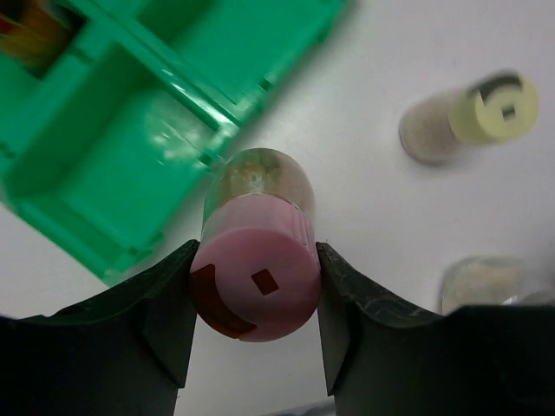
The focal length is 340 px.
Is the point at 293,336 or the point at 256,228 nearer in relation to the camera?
the point at 256,228

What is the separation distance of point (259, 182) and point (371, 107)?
234mm

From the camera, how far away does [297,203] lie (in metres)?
0.146

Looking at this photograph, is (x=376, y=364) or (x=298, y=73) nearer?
(x=376, y=364)

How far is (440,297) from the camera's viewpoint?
35.1 centimetres

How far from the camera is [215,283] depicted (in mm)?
117

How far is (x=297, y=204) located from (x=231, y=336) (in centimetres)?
5.9

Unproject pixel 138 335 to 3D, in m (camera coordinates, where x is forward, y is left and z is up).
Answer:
(0.077, 0.030, -0.028)

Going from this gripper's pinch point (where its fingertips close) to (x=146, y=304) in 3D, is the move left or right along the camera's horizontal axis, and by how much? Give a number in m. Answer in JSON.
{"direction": "left", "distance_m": 0.025}

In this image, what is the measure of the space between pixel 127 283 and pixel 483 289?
359 mm

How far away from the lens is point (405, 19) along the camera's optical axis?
332 millimetres

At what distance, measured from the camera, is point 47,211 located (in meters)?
0.289

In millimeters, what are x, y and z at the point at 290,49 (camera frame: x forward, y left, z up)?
(252, -15, 120)

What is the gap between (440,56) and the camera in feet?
1.102

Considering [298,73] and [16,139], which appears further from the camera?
[298,73]

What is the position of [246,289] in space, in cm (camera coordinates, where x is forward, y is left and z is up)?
(11.7, 0.8, -2.7)

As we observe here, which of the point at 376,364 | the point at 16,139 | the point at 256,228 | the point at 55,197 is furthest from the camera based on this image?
the point at 55,197

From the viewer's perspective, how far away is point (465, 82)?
33.9 centimetres

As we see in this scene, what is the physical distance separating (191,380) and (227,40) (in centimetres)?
33.9

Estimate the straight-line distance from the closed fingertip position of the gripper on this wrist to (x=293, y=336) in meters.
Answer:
0.228

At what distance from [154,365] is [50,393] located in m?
0.037

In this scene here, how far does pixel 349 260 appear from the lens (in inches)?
13.57

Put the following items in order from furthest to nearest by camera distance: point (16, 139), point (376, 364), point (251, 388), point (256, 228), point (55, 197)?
point (251, 388)
point (55, 197)
point (16, 139)
point (256, 228)
point (376, 364)

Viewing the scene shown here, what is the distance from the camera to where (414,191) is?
343mm

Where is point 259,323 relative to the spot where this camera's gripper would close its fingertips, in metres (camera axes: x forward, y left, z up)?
(-0.027, -0.001, -0.024)

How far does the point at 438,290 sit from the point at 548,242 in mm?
128

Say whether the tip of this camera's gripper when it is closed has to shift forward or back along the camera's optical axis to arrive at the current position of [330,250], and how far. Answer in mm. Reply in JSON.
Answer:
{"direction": "back", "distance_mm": 18}
